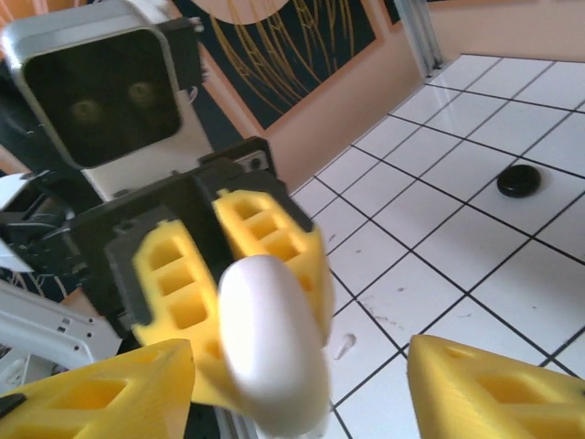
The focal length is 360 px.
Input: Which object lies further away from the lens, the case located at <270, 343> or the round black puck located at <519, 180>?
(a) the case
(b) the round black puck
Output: b
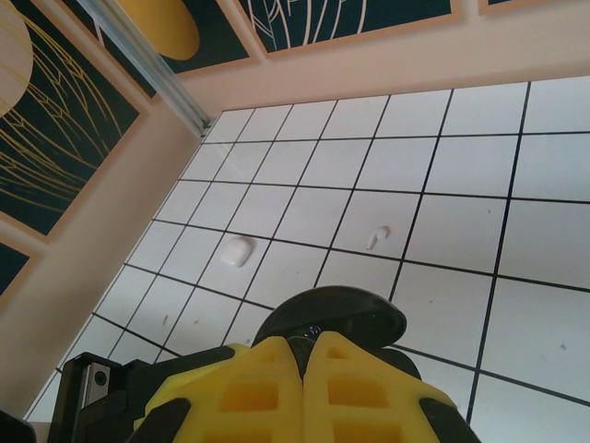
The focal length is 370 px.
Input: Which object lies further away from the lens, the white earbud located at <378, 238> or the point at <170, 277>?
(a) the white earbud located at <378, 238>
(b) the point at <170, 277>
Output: b
